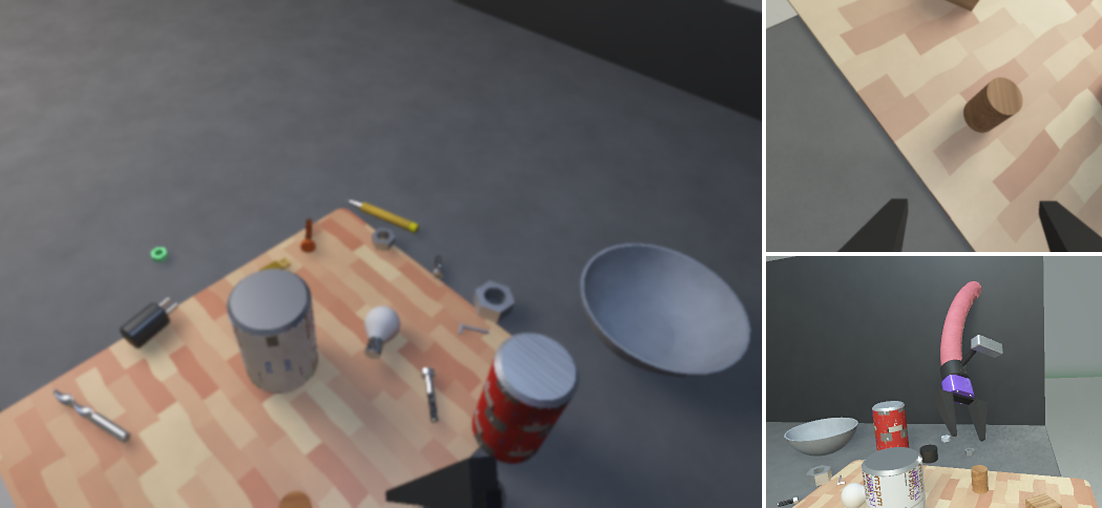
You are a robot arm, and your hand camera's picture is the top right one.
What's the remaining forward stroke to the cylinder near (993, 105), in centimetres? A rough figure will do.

Around 6 cm.

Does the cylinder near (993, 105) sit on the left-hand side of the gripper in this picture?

No.

